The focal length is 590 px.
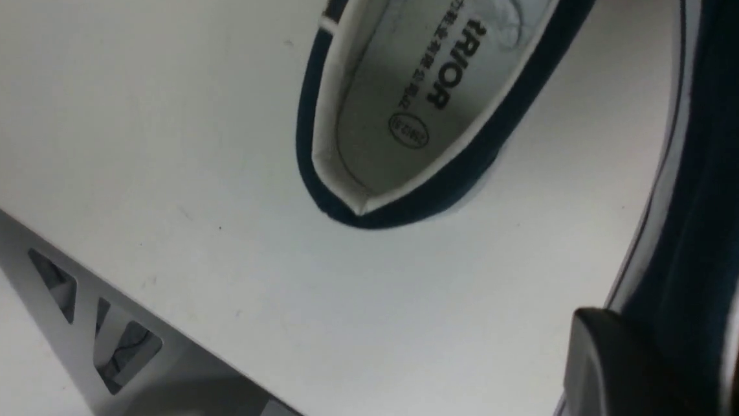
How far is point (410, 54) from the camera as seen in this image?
0.722ft

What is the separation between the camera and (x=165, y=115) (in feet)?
0.870

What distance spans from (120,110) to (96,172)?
33 millimetres

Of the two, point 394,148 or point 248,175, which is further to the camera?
point 248,175

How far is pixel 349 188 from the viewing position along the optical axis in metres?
0.177

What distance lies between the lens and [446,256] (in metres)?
0.243

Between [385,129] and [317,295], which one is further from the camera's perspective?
[317,295]

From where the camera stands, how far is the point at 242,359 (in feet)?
0.911

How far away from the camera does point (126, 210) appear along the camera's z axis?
27.9 centimetres

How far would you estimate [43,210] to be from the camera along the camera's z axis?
0.292 m

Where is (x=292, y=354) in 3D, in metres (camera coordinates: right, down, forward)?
(-0.035, 0.067, 0.269)

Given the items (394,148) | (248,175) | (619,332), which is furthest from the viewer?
(248,175)

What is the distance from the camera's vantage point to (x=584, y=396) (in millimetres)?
108

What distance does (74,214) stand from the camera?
28.8cm

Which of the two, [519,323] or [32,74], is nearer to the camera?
[519,323]

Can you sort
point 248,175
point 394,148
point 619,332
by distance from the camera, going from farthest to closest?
point 248,175 → point 394,148 → point 619,332

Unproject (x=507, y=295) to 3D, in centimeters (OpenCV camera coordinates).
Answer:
(5.6, 3.6, 23.9)

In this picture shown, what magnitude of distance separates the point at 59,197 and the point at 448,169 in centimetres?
21.1

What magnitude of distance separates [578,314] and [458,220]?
4.83 inches

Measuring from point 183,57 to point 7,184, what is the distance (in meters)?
0.119

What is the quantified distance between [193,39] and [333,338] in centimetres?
14.4

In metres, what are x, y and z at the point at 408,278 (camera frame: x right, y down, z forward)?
(0.017, 0.030, 0.249)

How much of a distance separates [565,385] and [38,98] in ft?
0.879
